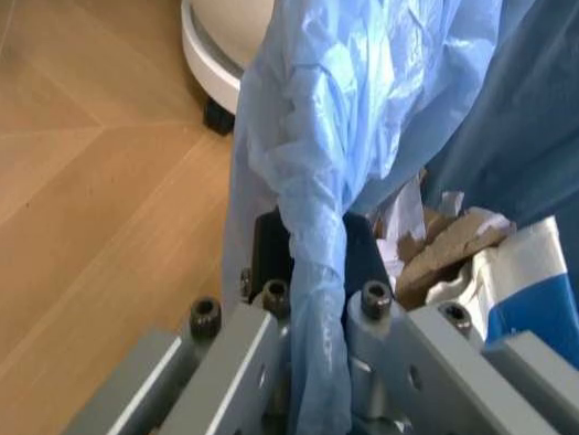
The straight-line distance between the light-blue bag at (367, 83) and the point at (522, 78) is 13.2 centimetres.
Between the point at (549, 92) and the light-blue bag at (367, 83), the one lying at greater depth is the point at (549, 92).
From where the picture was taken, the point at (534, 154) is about 19.4 centimetres away.
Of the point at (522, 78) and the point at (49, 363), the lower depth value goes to the point at (522, 78).
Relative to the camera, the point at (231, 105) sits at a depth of 56.7 centimetres.
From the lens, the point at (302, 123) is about 9.0 centimetres away.
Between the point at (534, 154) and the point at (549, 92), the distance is 2.6 centimetres.
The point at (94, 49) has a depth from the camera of 69.5 centimetres.
